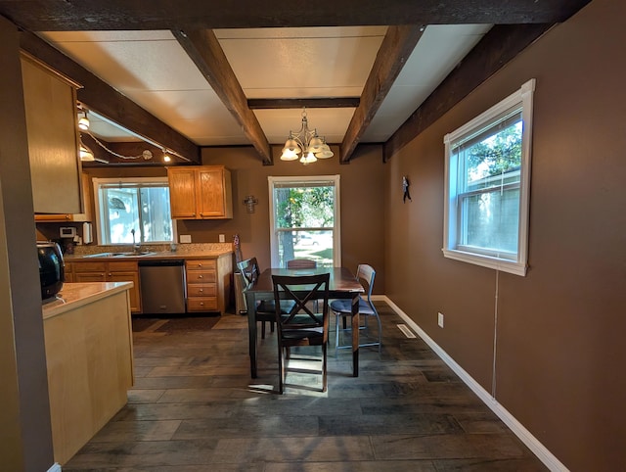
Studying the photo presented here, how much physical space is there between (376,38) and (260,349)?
2.88 meters

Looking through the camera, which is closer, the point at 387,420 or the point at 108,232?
the point at 387,420

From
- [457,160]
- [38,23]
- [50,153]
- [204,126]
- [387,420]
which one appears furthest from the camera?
[204,126]

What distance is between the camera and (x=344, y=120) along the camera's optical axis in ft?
11.0

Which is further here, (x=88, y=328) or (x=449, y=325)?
(x=449, y=325)

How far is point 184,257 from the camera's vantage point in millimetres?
3693

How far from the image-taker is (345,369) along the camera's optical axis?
7.67 ft

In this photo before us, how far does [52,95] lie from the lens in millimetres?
1469

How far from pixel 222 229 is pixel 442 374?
11.7ft

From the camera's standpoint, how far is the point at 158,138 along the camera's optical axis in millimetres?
3059

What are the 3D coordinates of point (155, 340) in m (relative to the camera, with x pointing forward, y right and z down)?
(3.07, -1.82, 1.20)

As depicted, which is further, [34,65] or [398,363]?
[398,363]

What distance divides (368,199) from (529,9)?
3.21 metres

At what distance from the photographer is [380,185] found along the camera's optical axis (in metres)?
4.35

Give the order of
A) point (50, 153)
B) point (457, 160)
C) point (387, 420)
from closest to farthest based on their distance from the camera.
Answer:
1. point (50, 153)
2. point (387, 420)
3. point (457, 160)

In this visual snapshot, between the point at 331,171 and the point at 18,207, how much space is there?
3639 mm

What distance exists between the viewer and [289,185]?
4.34m

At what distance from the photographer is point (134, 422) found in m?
1.79

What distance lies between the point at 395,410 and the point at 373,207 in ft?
10.1

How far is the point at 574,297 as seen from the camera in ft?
4.11

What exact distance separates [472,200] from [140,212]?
4611 millimetres

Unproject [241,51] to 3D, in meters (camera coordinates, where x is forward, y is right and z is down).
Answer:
(1.91, -0.52, -1.32)

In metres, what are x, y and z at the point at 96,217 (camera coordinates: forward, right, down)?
(4.24, -3.44, -0.29)
